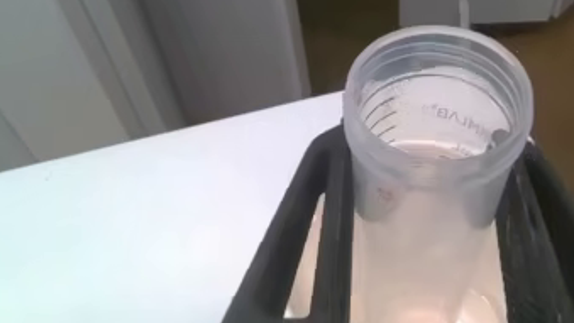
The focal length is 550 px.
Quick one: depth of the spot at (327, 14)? around 1.499m
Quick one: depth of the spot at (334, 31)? around 1.450m
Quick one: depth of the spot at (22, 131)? around 1.142m
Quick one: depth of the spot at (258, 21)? around 0.942m
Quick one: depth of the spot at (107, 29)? around 0.781m
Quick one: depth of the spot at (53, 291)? around 0.252m
